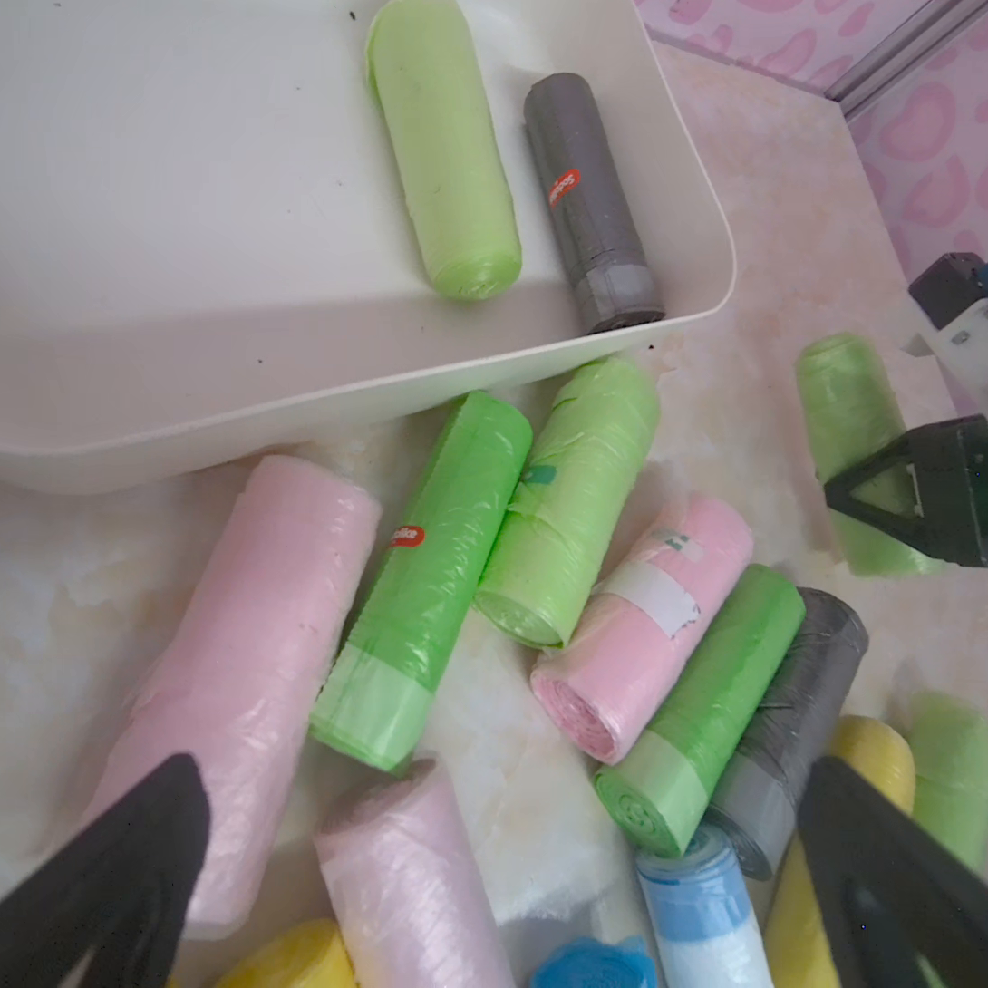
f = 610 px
> Distance, please: fingertips to the pale green roll @ (372, 706). Tell me briefly.
It measures 0.133m.
> Along the gripper's forward direction, how far do the fingertips have left to the light green roll @ (427, 83)? Tell me briefly.
Estimated 0.278m.
> Which way should the end effector shift to line up with the grey roll @ (753, 808), left or right? Tell me briefly.
Right, judging by the image.
> how far to strafe and how far to raise or lower to aim at the light green roll @ (427, 83)
Tell me briefly.
Jog 0.036m left and 0.100m up.
> How far up or down in the gripper frame must the TCP shift to be aligned with the grey roll @ (753, 808)? Tell me briefly.
Estimate: 0.178m down.
> How far back from the lens is the grey roll @ (753, 808)? Tell me briefly.
About 0.279m from the camera.
